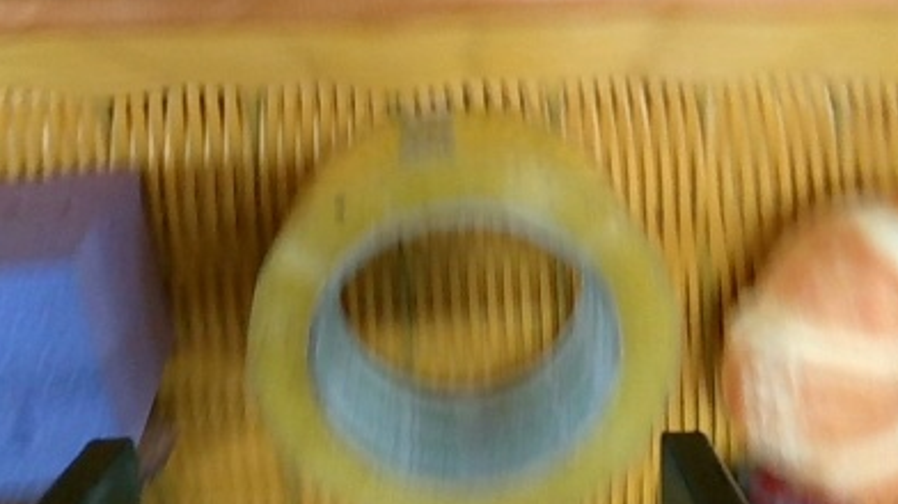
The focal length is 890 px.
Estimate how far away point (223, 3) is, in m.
0.191
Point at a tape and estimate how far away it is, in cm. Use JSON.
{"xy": [509, 454], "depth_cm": 24.9}
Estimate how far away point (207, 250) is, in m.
0.270
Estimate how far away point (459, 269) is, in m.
0.276
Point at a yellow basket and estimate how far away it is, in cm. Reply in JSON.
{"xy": [738, 92], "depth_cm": 26.0}
